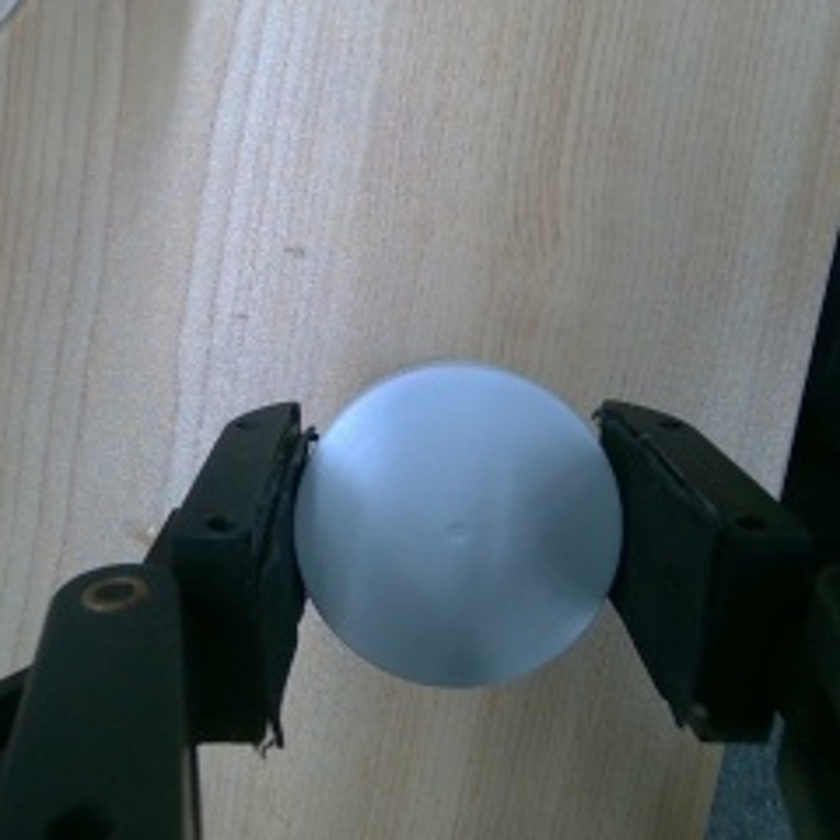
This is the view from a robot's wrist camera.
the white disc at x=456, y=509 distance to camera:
8.4 centimeters.
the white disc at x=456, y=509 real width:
3.7 centimeters.
